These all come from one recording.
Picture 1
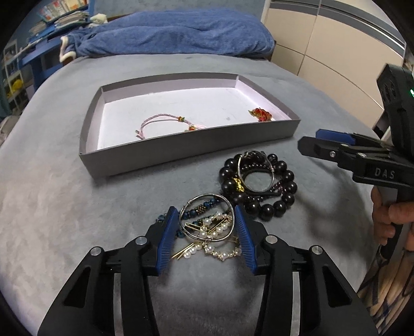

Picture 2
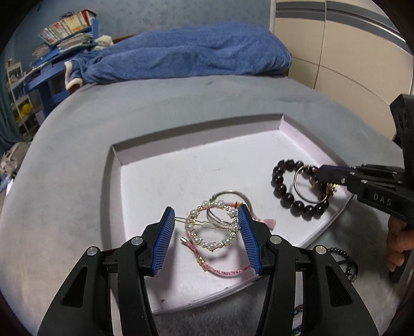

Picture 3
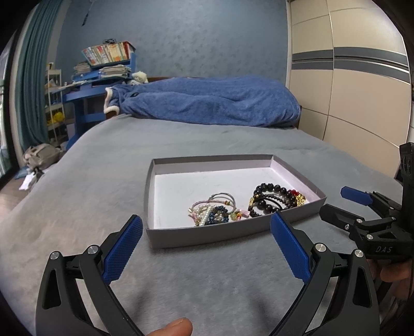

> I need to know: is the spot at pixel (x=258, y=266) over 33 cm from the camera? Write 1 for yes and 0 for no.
0
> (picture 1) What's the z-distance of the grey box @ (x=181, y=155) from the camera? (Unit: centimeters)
16.0 cm
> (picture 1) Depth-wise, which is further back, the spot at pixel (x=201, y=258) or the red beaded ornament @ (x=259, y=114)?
the red beaded ornament @ (x=259, y=114)
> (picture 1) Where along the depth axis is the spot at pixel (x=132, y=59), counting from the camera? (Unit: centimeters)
50.3 cm
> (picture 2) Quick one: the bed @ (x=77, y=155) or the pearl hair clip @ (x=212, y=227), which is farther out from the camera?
the bed
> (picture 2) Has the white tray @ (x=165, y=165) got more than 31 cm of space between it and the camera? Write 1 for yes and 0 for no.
0
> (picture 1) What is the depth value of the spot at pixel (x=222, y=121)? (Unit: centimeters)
22.6 cm
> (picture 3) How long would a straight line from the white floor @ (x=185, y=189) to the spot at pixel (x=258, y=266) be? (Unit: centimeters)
17.9 cm
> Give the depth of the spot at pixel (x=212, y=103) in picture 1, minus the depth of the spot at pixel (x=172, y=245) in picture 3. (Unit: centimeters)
9.2 cm
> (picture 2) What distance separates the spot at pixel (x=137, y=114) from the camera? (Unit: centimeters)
33.2 cm
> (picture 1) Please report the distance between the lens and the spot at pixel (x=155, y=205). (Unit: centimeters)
13.0 cm
